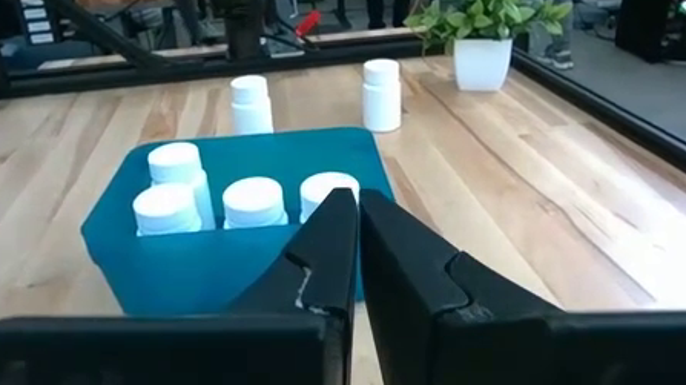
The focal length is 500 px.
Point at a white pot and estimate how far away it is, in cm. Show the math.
Location: (482, 55)
Edge pixels: (454, 64), (508, 66)
Size in pixels = sqrt((508 - 454)**2 + (66 - 64)**2) = 54 px
Actual size ~ 6.3 cm
Depth = focal length * actual size / size in pixels = 500 * 6.3 / 54 = 58.3 cm
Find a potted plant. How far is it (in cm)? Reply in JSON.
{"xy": [490, 3], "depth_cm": 56.6}
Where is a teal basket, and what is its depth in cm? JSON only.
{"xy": [178, 273], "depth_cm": 28.7}
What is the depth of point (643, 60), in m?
2.91
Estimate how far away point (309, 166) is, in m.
0.40
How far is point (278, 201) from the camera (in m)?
0.30
